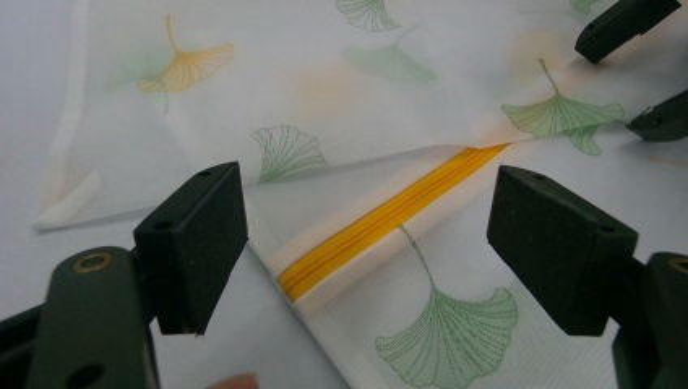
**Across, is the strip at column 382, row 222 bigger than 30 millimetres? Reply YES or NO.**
NO

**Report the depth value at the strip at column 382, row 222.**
The depth is 0.148 metres.

